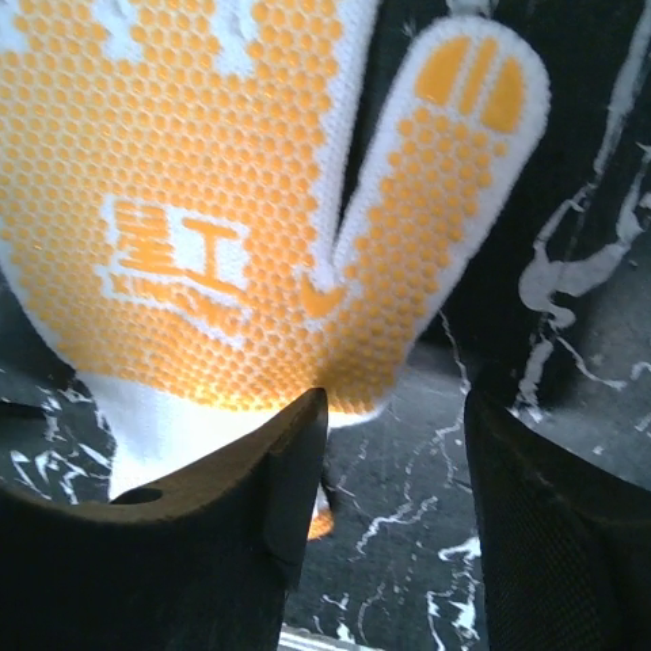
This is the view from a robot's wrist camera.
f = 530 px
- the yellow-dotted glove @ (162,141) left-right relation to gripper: left
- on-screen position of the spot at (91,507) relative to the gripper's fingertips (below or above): below
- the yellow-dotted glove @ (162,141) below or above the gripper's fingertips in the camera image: above
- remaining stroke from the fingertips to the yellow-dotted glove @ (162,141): 3.4 centimeters
